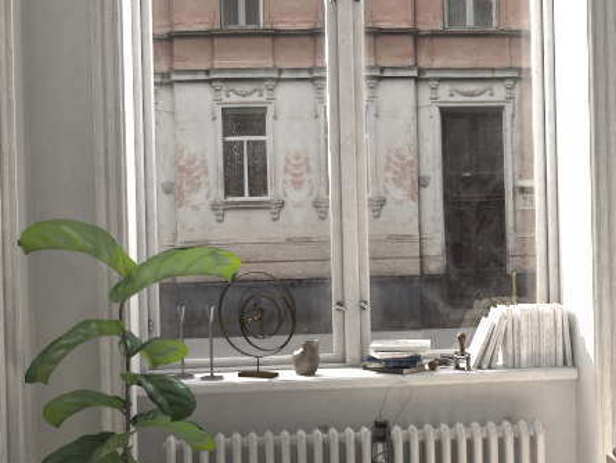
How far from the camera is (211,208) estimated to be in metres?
5.16

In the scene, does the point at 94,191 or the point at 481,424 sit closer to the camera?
the point at 94,191

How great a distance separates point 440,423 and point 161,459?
113cm

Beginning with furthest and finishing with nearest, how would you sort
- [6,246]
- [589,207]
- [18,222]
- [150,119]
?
[150,119] > [589,207] > [18,222] > [6,246]

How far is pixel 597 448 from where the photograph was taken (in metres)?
4.81

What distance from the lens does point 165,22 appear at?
511 centimetres

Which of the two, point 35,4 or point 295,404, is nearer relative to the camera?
point 35,4

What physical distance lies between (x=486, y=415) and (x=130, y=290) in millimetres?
1682

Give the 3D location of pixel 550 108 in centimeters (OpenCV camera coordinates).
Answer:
(103, -52, 520)

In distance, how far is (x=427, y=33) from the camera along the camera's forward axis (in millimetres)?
5193

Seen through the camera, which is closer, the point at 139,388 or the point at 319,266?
the point at 139,388

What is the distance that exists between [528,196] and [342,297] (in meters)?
0.91

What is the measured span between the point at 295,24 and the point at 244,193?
744 mm

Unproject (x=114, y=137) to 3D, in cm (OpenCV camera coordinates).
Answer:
(-73, -35, 460)

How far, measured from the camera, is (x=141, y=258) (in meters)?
5.10

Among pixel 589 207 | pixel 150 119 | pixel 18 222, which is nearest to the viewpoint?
pixel 18 222

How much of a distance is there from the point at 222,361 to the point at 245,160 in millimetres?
847

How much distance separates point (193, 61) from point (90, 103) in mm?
666

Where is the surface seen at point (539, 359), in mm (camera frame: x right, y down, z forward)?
(953, 527, 5064)

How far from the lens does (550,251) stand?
5.23 metres

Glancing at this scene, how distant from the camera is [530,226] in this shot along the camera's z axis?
5265 millimetres

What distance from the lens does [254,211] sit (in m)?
5.17

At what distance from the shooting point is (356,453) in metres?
5.01
